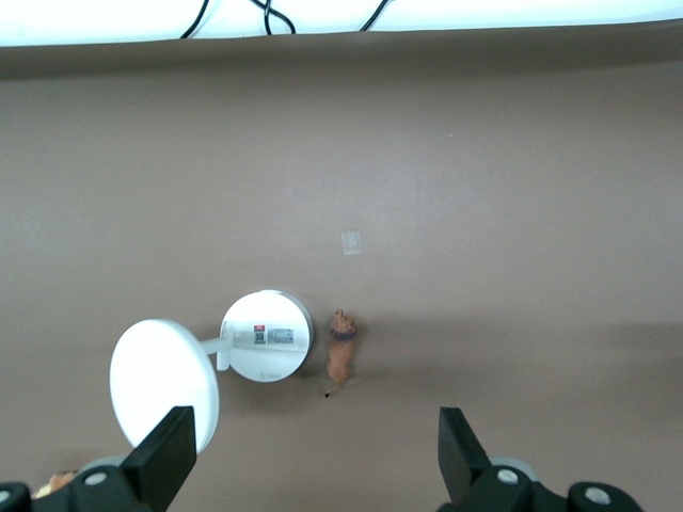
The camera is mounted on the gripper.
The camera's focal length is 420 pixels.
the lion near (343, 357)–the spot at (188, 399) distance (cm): 22.8
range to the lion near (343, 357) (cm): 51.4
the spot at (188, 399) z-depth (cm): 32.1
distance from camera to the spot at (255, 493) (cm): 57.0
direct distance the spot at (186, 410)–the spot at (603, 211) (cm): 56.6
